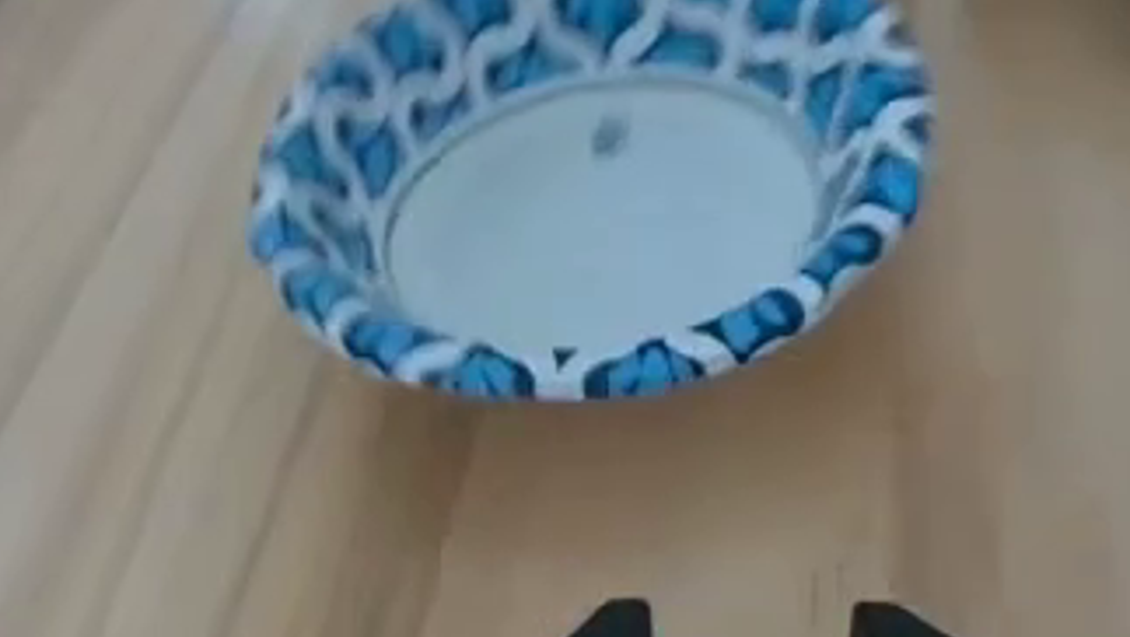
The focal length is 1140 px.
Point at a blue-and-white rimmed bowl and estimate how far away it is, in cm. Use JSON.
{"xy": [599, 148], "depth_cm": 35.2}
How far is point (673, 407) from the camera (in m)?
0.30
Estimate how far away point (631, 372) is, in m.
0.24
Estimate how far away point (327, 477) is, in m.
0.30
